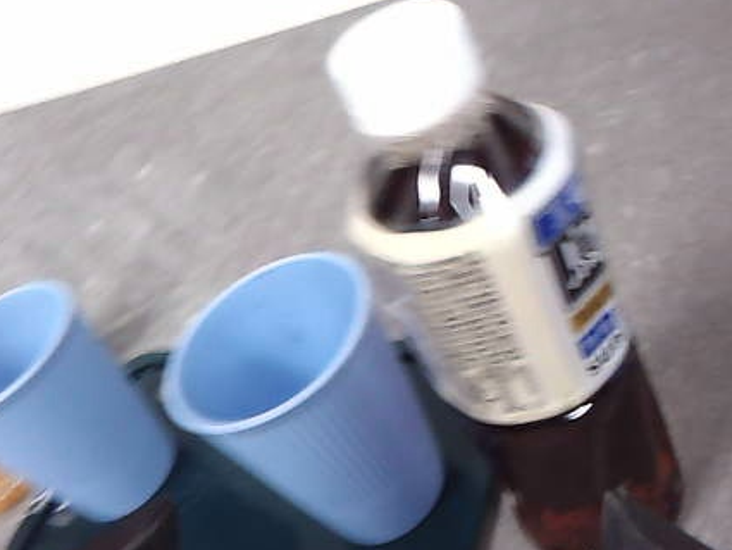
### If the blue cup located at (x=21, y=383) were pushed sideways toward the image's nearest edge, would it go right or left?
left

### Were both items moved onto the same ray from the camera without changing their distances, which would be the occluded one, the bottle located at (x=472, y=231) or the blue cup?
the blue cup

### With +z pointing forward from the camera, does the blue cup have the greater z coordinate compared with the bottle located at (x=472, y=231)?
yes

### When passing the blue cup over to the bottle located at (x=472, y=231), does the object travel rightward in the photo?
yes

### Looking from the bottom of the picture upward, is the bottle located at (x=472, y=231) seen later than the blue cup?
yes

